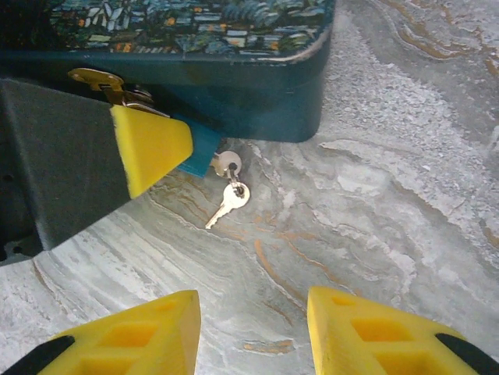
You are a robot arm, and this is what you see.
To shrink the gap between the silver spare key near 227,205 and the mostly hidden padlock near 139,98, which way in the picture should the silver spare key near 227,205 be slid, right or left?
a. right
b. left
b
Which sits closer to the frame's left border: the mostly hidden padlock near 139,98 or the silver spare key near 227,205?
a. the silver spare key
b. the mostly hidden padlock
b
